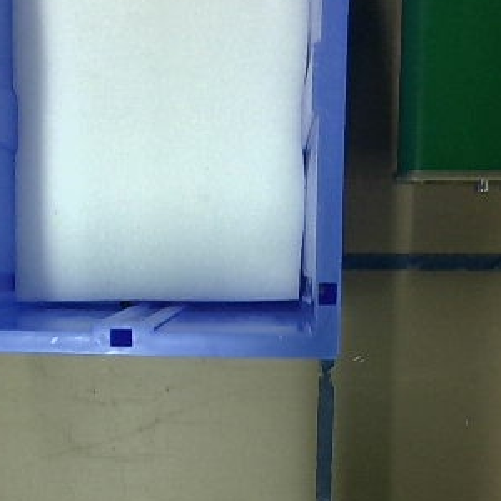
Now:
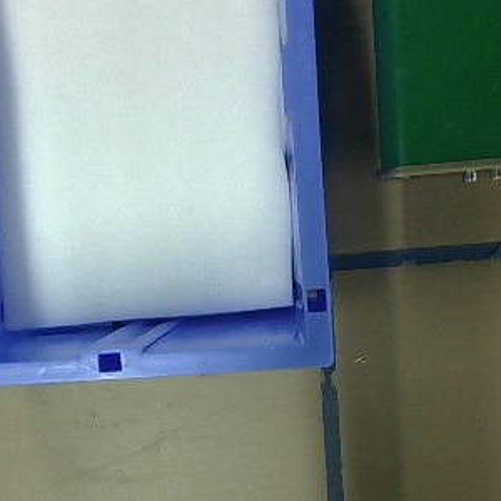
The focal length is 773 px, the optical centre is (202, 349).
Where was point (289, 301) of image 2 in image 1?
[295, 295]
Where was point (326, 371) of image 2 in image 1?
[325, 366]
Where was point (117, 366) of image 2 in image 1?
[128, 342]
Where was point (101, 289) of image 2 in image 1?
[112, 267]
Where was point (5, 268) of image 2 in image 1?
[20, 238]
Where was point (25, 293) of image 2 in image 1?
[38, 265]
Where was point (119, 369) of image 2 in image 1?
[129, 345]
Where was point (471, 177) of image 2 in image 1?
[484, 188]
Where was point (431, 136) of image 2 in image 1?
[449, 144]
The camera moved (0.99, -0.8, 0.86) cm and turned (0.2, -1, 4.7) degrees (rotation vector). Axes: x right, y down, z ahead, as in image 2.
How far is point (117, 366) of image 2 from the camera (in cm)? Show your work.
Same point in image 1: (128, 342)
Lens distortion: small
With the camera's turn undone = (128, 342) rotated by (-0.2, 1, -4.7) degrees = (141, 350)
Disparity in x = 141 - 117 = 24 px
Pixels from centre = 141 - 202 = -61 px
Depth = (focal length · move right - pixels from centre · move ahead) / disparity = (773 · 0.99 - (-61) · 0.86) / 24 = (765.27 - (-52.46)) / 24 = 817.73 / 24 = 34.1 cm
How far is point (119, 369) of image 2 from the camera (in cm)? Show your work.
Same point in image 1: (129, 345)
Lens distortion: small
With the camera's turn undone = (129, 345) rotated by (-0.2, 1, -4.7) degrees = (143, 353)
Disparity in x = 143 - 119 = 24 px
Pixels from centre = 143 - 202 = -59 px
Depth = (focal length · move right - pixels from centre · move ahead) / disparity = (773 · 0.99 - (-59) · 0.86) / 24 = (765.27 - (-50.74)) / 24 = 816.01 / 24 = 34.0 cm
